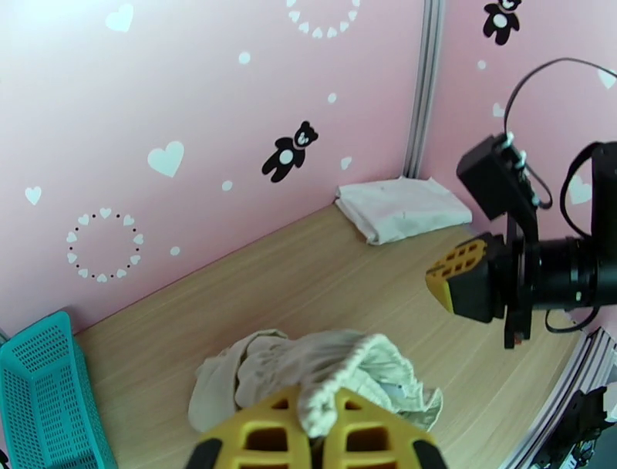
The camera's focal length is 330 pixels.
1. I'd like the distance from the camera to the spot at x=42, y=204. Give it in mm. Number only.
389
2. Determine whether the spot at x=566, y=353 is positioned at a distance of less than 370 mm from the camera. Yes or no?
No.
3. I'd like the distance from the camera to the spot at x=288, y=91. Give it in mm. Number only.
569
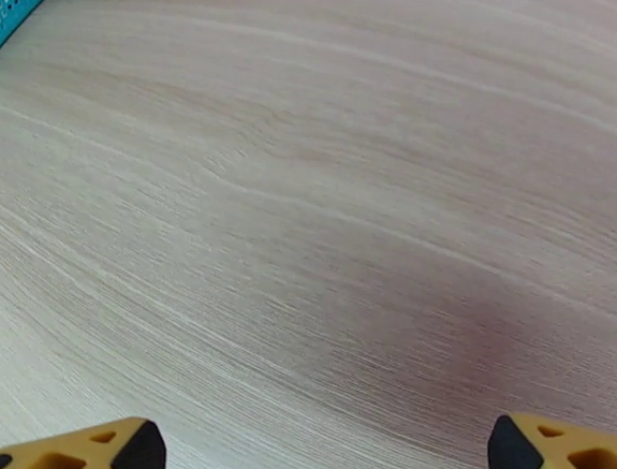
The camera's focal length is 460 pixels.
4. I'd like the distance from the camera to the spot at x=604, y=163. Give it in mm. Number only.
224
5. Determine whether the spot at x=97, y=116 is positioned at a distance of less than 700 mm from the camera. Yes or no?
Yes.
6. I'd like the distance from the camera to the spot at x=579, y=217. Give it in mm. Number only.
214
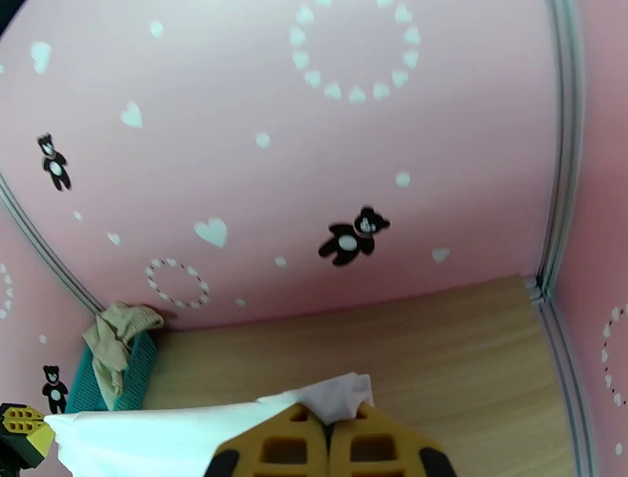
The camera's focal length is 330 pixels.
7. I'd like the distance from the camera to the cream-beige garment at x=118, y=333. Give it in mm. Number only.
717
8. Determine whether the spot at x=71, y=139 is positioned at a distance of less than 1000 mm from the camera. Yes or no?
Yes.
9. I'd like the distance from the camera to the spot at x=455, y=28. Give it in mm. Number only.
328
